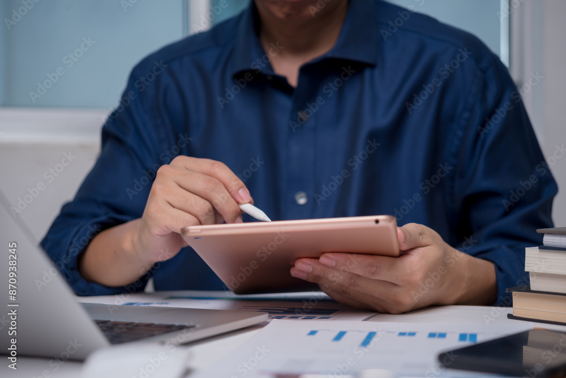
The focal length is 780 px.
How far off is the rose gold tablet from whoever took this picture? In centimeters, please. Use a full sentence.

The rose gold tablet has a depth from the camera of 89.8 cm.

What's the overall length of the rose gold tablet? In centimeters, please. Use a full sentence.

Taking its longest dimension, the rose gold tablet measures about 22.5 cm.

